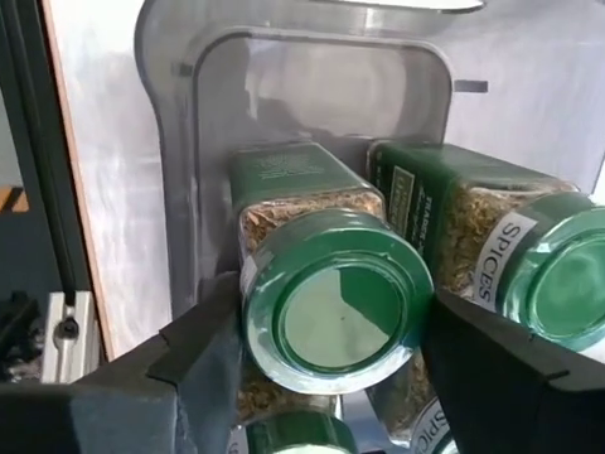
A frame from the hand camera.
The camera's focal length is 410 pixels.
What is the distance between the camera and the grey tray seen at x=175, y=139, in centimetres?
I'd say 18.3 centimetres.

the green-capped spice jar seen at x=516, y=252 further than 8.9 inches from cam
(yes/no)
no

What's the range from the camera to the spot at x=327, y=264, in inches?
Depth: 3.5 inches.

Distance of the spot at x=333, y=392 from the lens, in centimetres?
About 9.9 centimetres from the camera.

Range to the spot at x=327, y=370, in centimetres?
Close to 9.6 centimetres.

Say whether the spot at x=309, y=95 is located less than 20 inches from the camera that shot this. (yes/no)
yes

